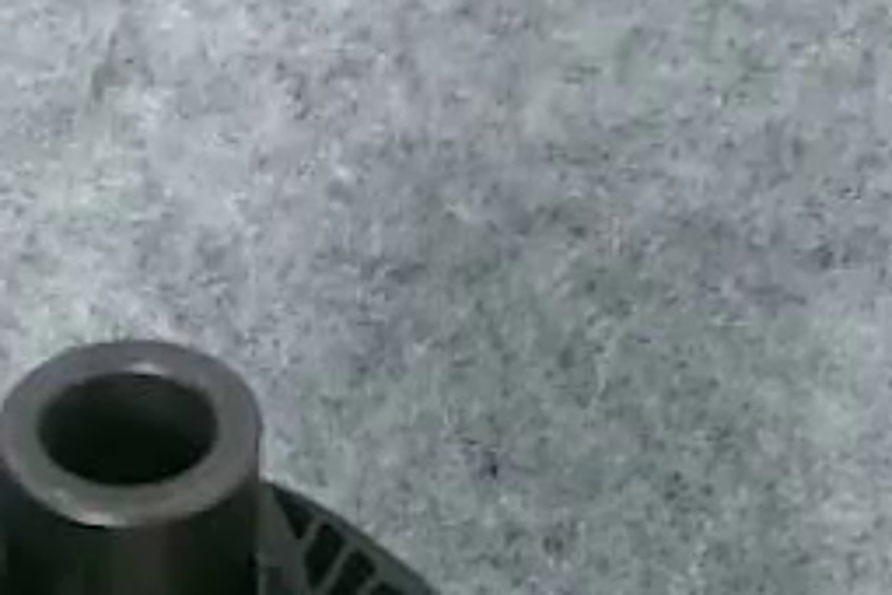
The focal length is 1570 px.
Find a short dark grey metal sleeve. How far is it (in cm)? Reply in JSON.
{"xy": [131, 435], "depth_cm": 12.5}
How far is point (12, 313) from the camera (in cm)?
23.4
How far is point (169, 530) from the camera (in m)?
0.110
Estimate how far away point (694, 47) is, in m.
0.239
